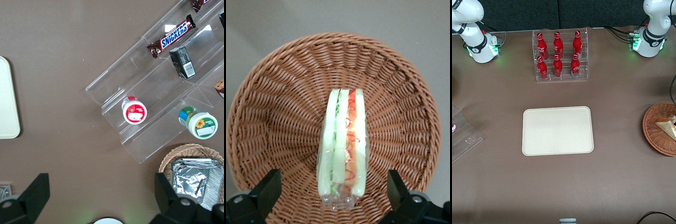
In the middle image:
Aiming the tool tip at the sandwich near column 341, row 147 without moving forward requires 0.004 m right and 0.009 m up.
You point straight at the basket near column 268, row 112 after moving 0.111 m left and 0.035 m up.
